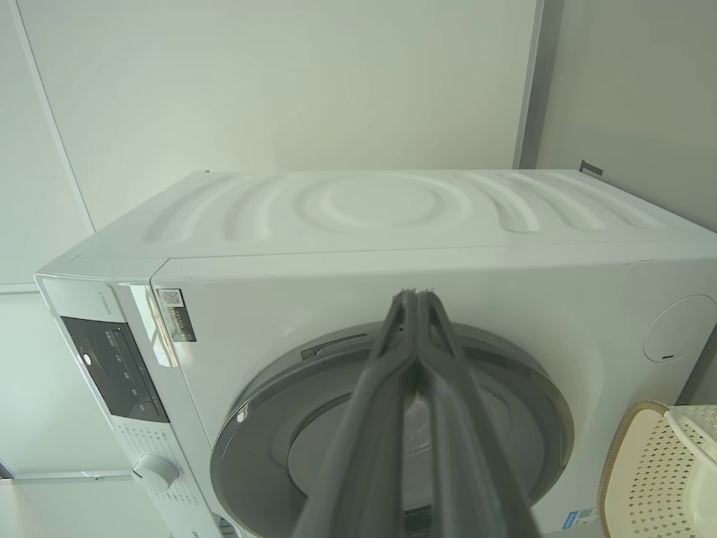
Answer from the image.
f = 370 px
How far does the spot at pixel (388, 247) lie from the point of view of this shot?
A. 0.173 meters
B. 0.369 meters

B

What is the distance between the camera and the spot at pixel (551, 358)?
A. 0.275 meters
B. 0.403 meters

B

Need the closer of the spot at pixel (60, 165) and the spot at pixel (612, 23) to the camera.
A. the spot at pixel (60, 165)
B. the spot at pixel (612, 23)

B

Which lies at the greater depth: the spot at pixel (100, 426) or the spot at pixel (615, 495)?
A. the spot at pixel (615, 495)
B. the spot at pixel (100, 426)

B

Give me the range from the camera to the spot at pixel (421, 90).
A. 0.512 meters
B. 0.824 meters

B

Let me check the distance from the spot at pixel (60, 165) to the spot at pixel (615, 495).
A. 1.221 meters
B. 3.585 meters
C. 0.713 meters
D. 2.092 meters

A

